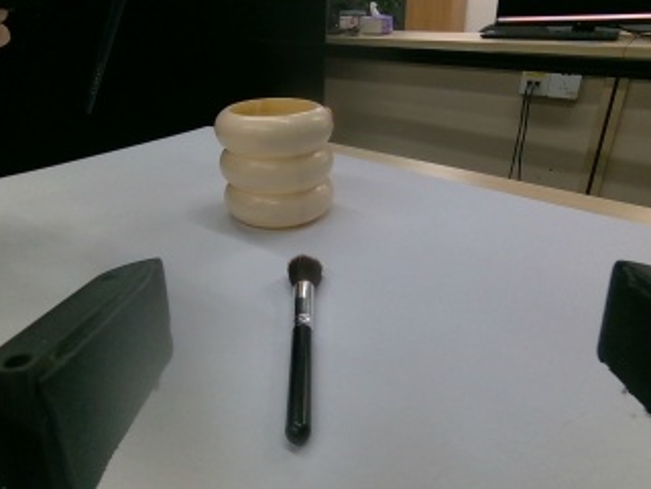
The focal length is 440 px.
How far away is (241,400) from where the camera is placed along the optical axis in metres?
0.227

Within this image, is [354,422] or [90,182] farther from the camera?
[90,182]

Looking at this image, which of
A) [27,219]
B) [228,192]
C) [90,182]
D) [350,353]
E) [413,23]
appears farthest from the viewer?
[413,23]

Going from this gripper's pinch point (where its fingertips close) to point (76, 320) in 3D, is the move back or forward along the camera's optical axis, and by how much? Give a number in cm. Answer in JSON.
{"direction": "back", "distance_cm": 4.7}

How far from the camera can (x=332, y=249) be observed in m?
0.363

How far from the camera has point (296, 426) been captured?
0.200 m

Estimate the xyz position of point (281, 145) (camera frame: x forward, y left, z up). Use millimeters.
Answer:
(356, 35, 79)

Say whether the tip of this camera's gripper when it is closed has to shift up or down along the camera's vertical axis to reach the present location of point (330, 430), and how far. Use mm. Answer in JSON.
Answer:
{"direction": "down", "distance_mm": 81}

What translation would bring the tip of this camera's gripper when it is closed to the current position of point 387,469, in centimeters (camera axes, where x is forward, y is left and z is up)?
(7.7, -1.3, -9.0)

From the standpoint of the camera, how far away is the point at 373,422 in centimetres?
21.1

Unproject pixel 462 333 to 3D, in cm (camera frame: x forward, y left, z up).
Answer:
(26.5, -8.3, -5.4)

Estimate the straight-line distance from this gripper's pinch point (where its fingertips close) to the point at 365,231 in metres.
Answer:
0.280

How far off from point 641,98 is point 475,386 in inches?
54.32

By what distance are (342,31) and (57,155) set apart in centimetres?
140.5

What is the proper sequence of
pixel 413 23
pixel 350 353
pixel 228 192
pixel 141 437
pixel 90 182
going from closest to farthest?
pixel 141 437 → pixel 350 353 → pixel 228 192 → pixel 90 182 → pixel 413 23

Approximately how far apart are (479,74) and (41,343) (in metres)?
1.607

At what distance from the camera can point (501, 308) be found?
285 millimetres

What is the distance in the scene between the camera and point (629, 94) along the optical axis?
1230 millimetres

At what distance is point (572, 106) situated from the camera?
1321mm

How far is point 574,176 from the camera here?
4.589 ft

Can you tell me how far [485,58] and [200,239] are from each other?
3.292ft

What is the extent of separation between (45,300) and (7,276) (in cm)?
5.9

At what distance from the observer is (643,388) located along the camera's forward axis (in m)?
0.074

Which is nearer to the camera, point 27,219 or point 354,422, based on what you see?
point 354,422

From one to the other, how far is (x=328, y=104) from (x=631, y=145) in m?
1.128

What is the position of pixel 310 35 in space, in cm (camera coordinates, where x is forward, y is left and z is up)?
(140.8, 4.8, 66.5)
